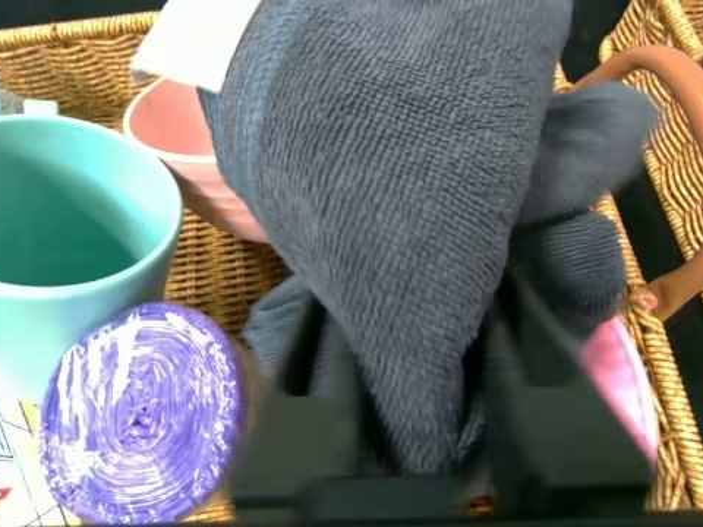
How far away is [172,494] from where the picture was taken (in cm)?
13.3

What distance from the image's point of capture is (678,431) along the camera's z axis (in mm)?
181

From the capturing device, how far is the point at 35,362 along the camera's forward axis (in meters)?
0.16

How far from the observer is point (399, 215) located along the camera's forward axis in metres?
0.09

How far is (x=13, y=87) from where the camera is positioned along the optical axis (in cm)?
29.4

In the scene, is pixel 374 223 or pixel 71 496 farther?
pixel 71 496

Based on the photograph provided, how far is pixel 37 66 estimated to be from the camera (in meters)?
0.29

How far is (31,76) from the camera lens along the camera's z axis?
11.53 inches

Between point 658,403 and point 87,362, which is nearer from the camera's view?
point 87,362

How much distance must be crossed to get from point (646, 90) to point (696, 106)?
0.14 metres

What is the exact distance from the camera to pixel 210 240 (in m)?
0.29

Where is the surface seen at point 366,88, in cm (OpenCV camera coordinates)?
(0.3, -3.2, 8.7)

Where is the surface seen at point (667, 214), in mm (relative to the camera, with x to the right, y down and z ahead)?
(196, -30, 284)

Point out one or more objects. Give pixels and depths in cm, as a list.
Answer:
- soft grey cloth [391, 191]: 8.5 cm

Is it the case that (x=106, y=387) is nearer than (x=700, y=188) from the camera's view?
Yes

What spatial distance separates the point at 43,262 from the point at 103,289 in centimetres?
8.7

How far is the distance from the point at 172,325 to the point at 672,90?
0.651 feet

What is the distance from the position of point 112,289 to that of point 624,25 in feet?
1.15
